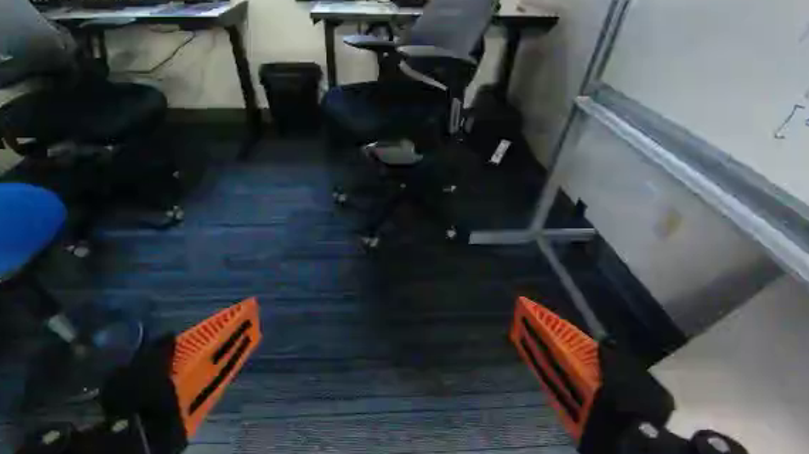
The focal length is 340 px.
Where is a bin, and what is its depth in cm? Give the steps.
Position in the image: (290, 94)
Edge pixels: (290, 63), (290, 132)
Apparent size = 132 - 63 = 69 px
Real size ≈ 43.9 cm
Depth = focal length · real size / apparent size = 340 · 43.9 / 69 = 216.3 cm
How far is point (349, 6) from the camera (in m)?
1.775
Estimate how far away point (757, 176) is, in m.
0.603
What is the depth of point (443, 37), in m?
1.232
